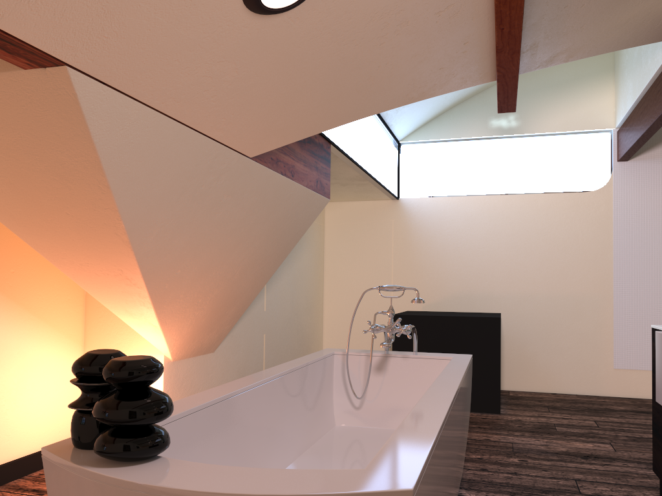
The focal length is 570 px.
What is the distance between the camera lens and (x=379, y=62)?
2.24 metres

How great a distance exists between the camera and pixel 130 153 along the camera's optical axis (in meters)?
1.84

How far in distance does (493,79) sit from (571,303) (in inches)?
125

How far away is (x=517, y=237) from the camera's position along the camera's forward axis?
18.4 ft

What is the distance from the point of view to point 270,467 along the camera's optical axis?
215cm

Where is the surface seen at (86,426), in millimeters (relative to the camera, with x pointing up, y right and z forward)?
(-331, -519, 1218)

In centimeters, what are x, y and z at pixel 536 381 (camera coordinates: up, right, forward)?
(-107, 199, 552)

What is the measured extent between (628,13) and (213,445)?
2.75 metres

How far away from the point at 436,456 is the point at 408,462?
0.75ft

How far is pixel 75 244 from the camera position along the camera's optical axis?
2247mm

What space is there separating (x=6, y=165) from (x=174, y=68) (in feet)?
2.19

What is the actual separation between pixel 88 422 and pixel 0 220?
4.30 ft

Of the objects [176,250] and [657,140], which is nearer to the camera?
[176,250]

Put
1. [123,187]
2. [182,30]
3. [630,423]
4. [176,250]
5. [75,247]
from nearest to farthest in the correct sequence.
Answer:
[182,30]
[123,187]
[75,247]
[176,250]
[630,423]

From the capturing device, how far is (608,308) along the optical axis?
5.35 m

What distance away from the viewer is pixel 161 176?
2.05 m

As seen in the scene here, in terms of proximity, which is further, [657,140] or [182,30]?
[657,140]

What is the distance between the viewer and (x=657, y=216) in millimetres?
5255

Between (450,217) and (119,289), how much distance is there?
3931 mm

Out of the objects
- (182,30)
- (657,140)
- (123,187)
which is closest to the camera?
(182,30)

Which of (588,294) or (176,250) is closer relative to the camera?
(176,250)

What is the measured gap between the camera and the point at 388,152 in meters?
5.67

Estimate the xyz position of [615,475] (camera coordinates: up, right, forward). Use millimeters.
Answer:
(-1112, 1544, 3107)
